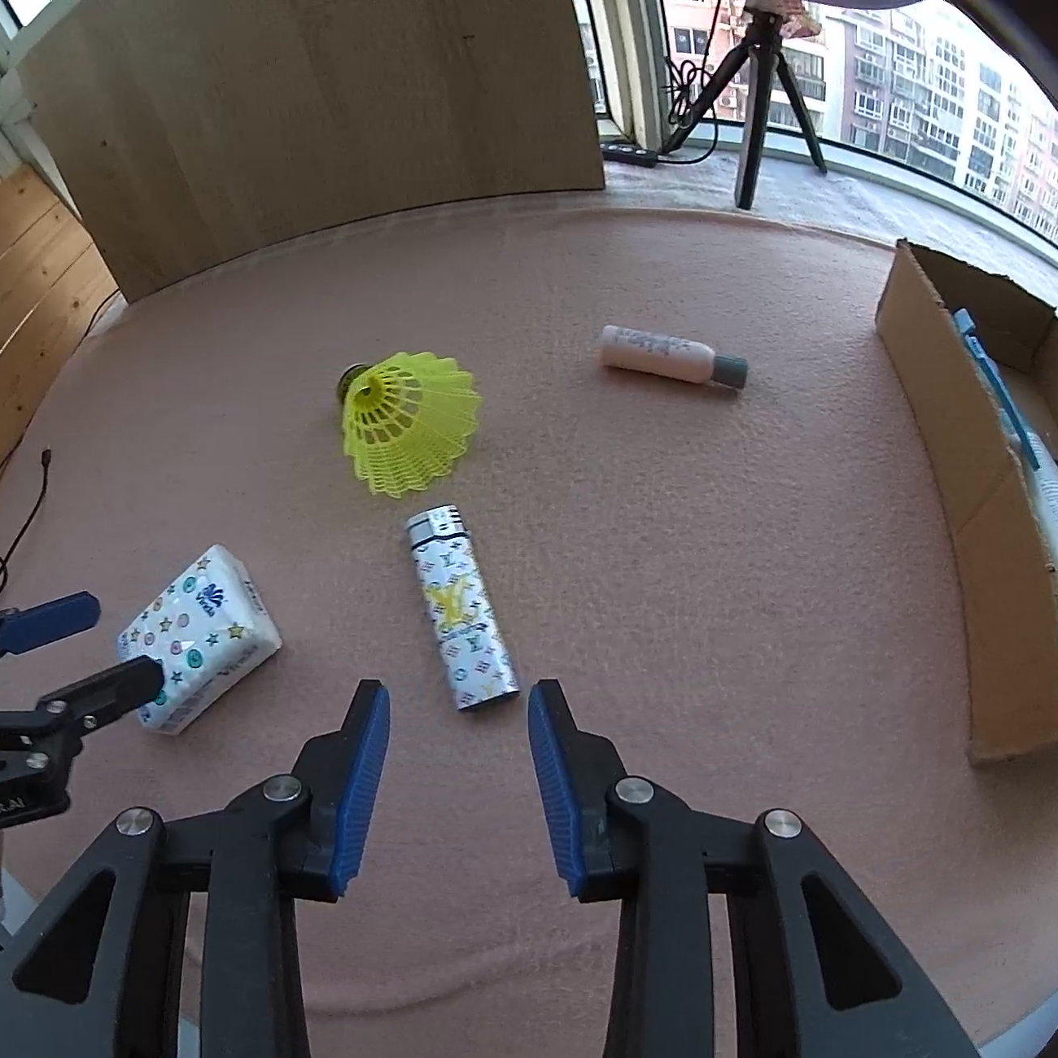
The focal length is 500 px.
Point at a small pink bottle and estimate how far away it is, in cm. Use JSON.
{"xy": [671, 356], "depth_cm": 20.1}
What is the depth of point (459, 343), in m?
0.257
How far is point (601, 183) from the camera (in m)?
0.304
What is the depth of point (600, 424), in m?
0.212
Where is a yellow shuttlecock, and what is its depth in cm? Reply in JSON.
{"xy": [406, 420], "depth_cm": 22.2}
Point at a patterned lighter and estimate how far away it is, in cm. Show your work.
Position in the image: (461, 607)
Edges: (428, 616), (488, 596)
Apparent size = √((488 − 428)² + (616 − 596)²) = 63 px
Real size ≈ 2.3 cm
Depth = focal length × real size / apparent size = 500 × 2.3 / 63 = 18.3 cm
